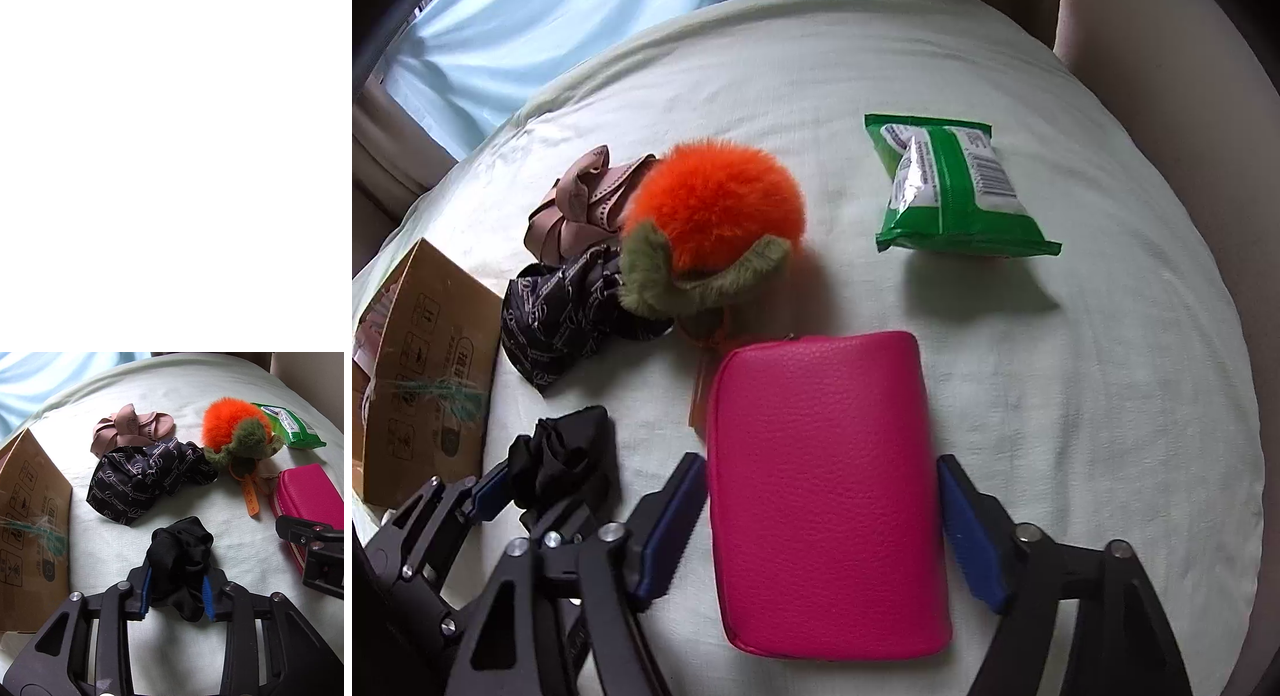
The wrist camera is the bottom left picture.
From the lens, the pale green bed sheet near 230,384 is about 10 inches away.
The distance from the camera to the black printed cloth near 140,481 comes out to 5 inches.
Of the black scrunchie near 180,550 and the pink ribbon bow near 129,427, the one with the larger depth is the pink ribbon bow.
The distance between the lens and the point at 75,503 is 6 inches.
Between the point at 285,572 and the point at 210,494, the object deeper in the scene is the point at 210,494.
